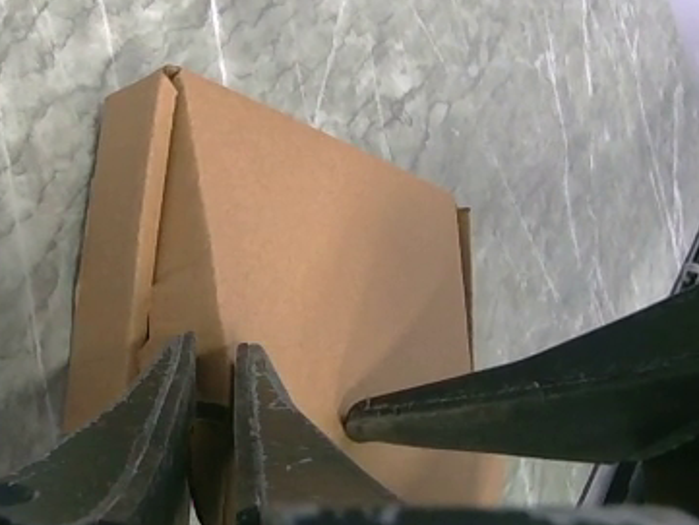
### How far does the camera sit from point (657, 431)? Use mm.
170 millimeters.

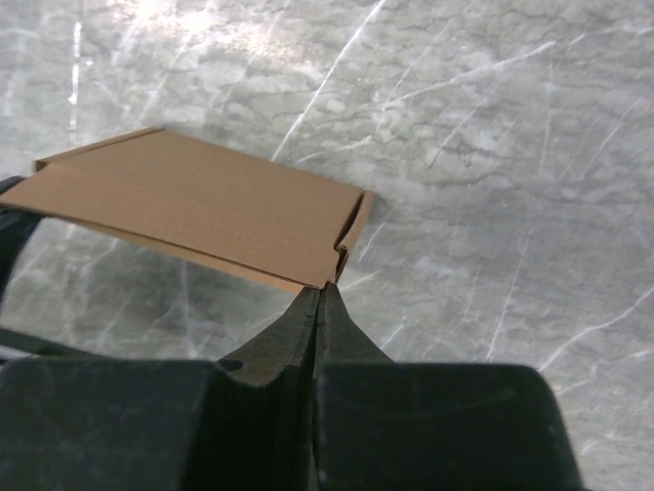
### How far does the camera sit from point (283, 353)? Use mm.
84 millimeters.

